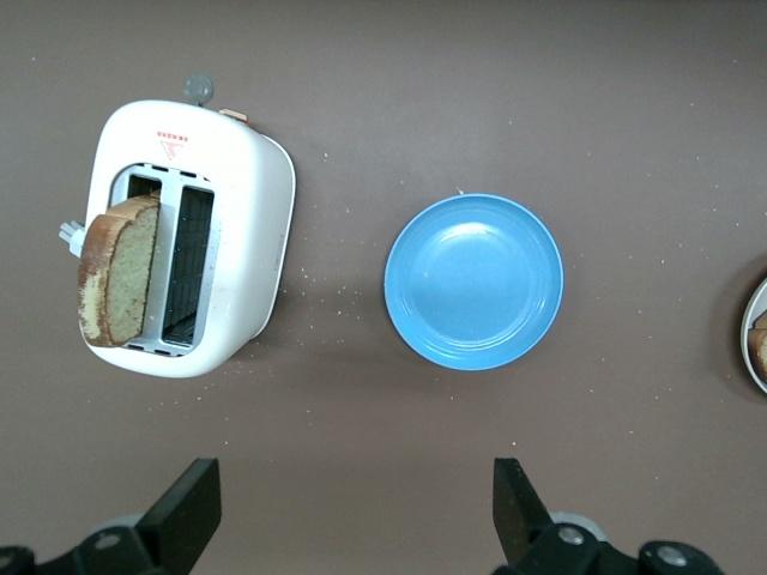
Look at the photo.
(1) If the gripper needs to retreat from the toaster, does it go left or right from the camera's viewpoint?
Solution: right
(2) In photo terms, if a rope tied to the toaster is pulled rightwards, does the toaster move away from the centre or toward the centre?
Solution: toward the centre
